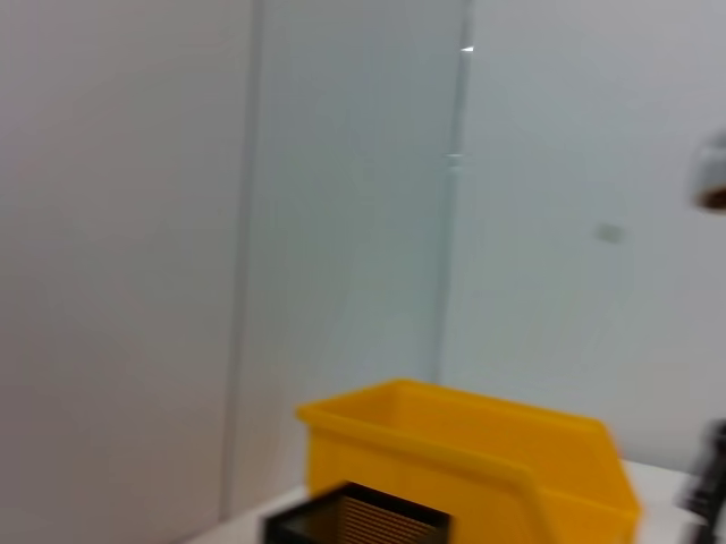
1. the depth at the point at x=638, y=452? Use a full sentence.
The point at x=638, y=452 lies at roughly 83.2 cm from the camera.
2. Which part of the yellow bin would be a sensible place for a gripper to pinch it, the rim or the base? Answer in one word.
Rim
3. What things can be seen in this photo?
There is a yellow open bin, a black open-topped container, pale wall panels, a white surface and some partly visible objects at the right edge.
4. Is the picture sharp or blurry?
Somewhat blurry
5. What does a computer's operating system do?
It manages the computer's hardware and lets other programs run on it.
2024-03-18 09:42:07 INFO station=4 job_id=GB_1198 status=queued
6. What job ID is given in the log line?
GB_1198
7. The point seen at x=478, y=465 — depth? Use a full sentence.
Seen from the camera, the point seen at x=478, y=465 lies at a depth of 42.9 cm.
